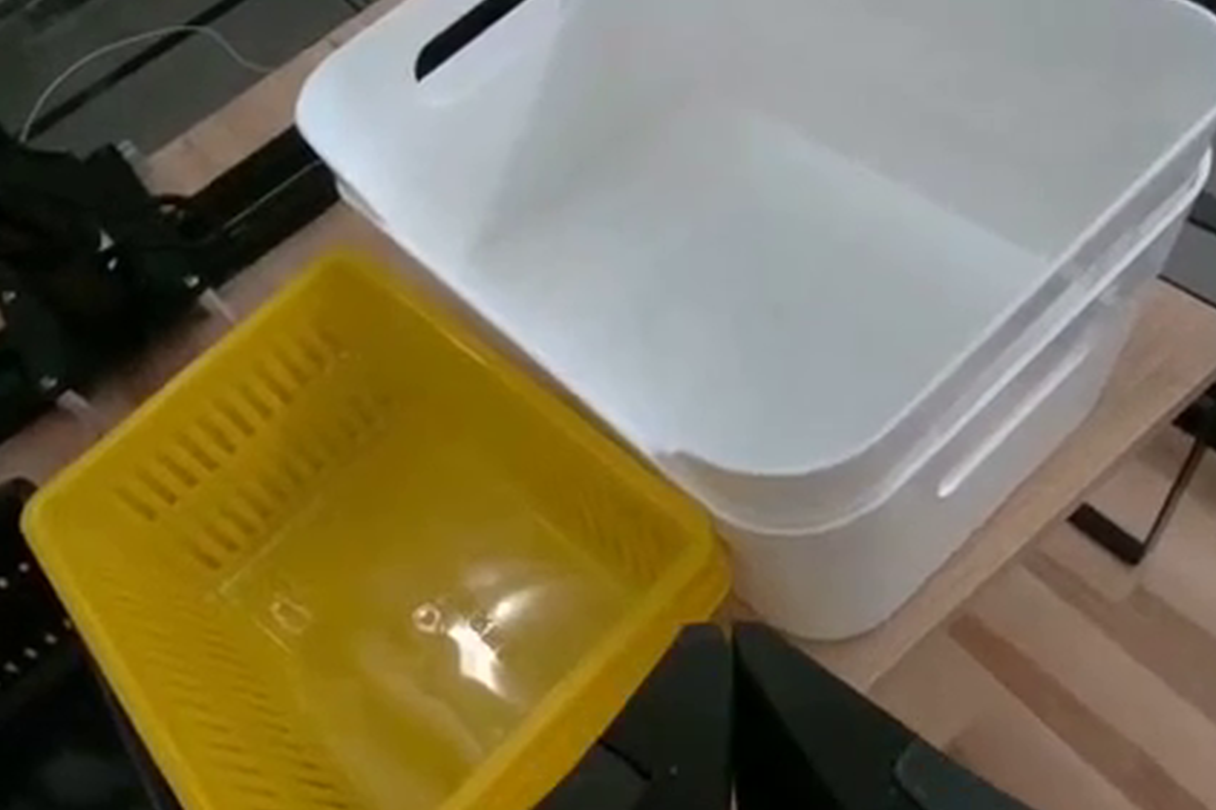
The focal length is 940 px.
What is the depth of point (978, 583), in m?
0.249
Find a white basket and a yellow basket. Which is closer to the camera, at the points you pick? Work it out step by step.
White basket: pixel (762, 185), depth ≈ 30.3 cm
Yellow basket: pixel (378, 569), depth ≈ 27.5 cm
Compare the depths: 27.5 < 30.3
Answer: yellow basket
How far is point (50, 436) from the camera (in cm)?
58.8
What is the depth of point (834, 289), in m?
0.277
